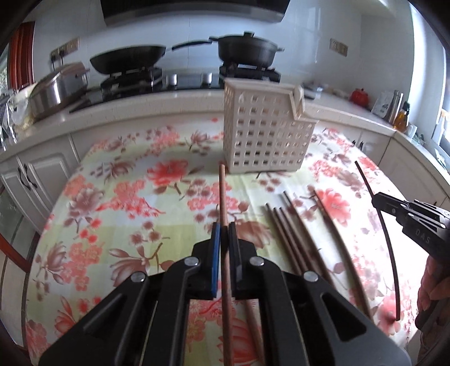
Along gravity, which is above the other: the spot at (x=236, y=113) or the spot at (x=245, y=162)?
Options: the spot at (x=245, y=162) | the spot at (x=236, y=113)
the spot at (x=236, y=113)
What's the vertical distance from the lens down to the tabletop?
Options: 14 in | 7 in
7 in
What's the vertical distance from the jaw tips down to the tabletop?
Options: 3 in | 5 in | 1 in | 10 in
3 in
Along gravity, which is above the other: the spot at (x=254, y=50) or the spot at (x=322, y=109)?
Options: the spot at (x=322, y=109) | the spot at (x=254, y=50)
the spot at (x=254, y=50)
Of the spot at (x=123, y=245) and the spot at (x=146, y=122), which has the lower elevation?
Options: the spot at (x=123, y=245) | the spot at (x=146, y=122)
the spot at (x=123, y=245)
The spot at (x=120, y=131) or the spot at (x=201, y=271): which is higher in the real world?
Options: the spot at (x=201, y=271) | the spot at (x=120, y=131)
the spot at (x=201, y=271)
